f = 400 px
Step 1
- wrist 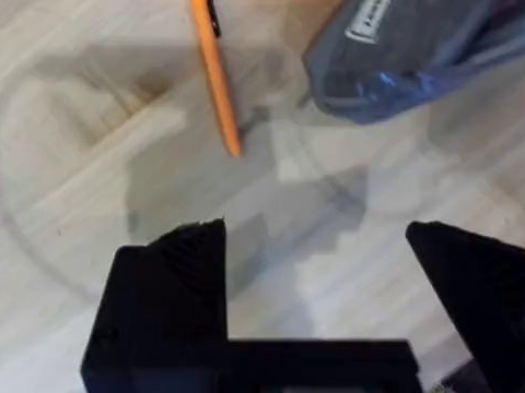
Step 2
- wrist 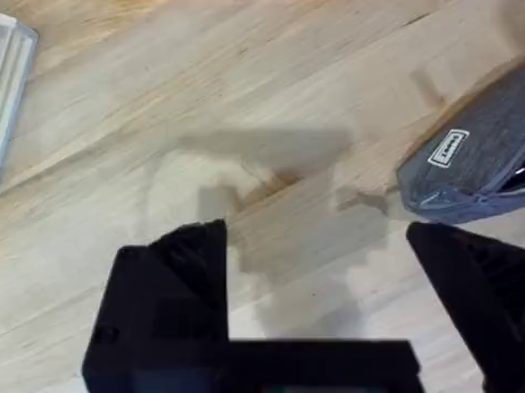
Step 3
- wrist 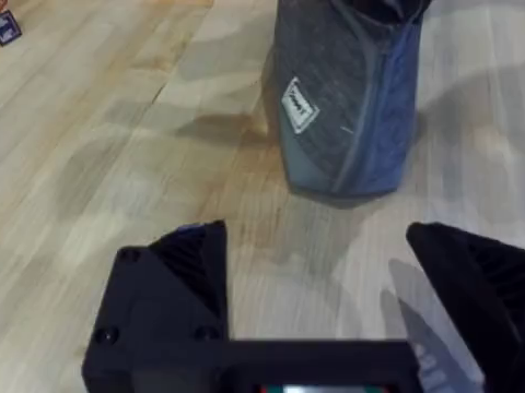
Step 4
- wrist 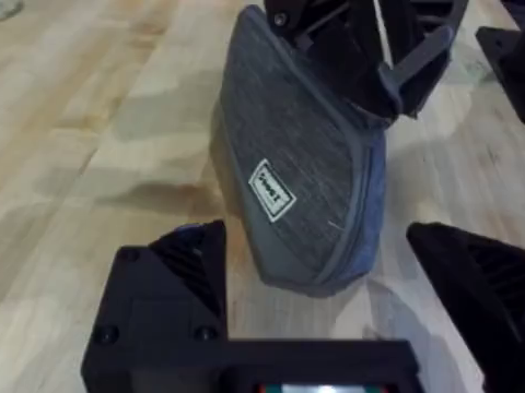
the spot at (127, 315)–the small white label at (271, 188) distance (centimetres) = 15
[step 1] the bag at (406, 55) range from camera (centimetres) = 23
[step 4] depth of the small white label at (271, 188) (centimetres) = 24
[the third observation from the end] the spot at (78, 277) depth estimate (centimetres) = 42
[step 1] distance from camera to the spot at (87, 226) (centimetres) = 28
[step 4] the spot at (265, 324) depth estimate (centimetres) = 23
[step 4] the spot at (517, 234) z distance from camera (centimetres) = 31
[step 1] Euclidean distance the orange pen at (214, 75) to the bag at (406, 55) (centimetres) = 12
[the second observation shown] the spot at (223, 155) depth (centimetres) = 42
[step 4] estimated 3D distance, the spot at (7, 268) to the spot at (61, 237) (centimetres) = 4
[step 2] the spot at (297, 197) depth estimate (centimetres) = 42
